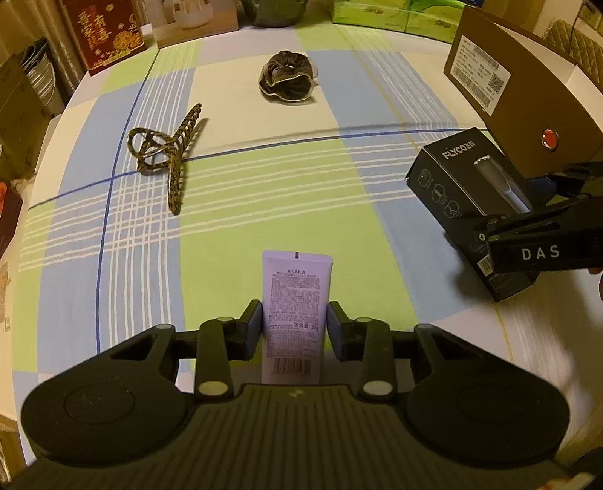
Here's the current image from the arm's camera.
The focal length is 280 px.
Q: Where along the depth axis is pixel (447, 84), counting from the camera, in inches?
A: 11.6 in.
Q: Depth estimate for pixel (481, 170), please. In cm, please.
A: 17.0 cm.
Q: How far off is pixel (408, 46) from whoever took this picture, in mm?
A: 340 mm.
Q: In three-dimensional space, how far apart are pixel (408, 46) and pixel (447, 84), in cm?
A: 11.0 cm.
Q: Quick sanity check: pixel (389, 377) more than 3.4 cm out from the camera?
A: Yes.
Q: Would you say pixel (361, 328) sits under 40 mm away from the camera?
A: No.
